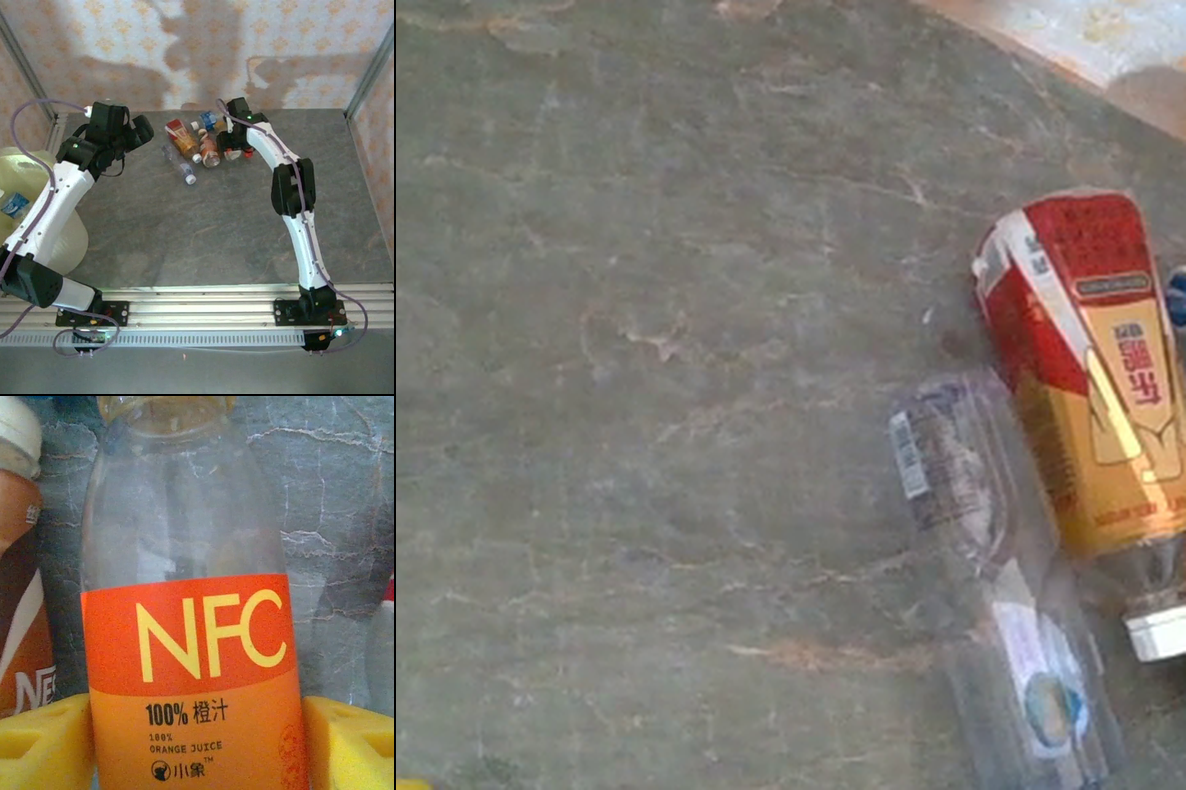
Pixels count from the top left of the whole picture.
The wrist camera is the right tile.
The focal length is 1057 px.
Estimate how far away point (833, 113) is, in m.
0.46
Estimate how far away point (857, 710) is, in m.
0.38
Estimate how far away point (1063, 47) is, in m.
0.52
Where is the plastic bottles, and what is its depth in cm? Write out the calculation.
Position in the image: (1093, 403)
Endpoints: (1045, 196), (1161, 658)
Apparent size = √((1161 - 1045)² + (658 - 196)²) = 476 px
Actual size ≈ 18.2 cm
Distance from the camera = focal length · actual size / apparent size = 1057 · 18.2 / 476 = 40.4 cm
